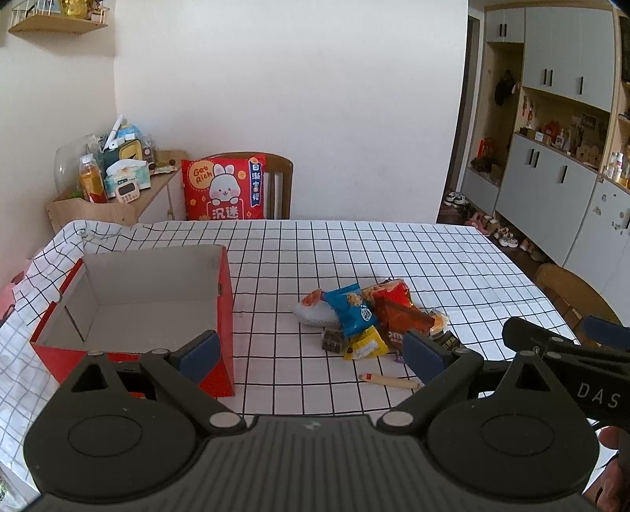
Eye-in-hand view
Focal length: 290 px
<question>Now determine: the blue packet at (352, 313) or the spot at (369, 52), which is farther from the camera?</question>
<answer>The spot at (369, 52), by depth.</answer>
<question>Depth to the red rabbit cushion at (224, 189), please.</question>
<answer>That's 112.2 cm.</answer>
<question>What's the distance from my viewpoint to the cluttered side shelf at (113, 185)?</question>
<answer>75.6 cm, roughly.</answer>
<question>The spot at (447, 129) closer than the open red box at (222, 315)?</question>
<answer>No.</answer>
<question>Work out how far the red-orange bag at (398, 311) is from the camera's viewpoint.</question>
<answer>Looks like 39.0 cm.</answer>
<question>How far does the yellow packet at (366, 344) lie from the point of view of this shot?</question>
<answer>I'd estimate 39.2 cm.</answer>
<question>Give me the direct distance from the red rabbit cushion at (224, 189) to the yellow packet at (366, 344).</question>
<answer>They're about 93.8 cm apart.</answer>
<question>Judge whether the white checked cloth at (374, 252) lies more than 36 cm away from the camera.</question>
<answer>Yes.</answer>
